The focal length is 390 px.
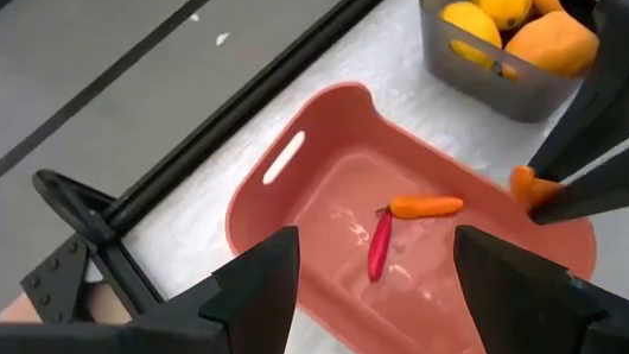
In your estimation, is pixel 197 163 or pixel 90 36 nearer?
pixel 197 163

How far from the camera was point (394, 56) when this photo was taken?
1.193 ft

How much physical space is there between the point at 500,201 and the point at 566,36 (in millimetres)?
137

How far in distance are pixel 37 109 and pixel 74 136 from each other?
0.841ft

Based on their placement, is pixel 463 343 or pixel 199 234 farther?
pixel 199 234

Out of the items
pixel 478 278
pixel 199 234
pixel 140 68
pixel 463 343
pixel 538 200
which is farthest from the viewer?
pixel 140 68

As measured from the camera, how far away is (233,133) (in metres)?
0.37

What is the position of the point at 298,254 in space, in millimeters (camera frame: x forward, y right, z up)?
(101, -4, -20)

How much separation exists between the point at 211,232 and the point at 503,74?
0.27m

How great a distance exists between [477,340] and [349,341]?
0.369 feet

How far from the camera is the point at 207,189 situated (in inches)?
14.11

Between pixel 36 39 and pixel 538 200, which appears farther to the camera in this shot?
pixel 36 39

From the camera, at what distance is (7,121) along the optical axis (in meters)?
1.69

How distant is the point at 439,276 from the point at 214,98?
1311mm

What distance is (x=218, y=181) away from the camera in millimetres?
359

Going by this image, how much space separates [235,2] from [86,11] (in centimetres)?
72.9

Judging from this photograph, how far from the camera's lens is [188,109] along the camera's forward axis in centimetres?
146.6

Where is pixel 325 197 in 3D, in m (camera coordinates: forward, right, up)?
(0.325, 0.010, -0.018)

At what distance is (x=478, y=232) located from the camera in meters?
0.10

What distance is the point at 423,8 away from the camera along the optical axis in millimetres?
277

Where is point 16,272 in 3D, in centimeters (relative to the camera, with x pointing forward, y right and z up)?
(142.9, -105.8, -34.1)

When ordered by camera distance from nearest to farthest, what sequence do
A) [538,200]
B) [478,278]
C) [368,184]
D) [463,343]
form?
[478,278]
[538,200]
[463,343]
[368,184]

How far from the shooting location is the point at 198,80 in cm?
150.3
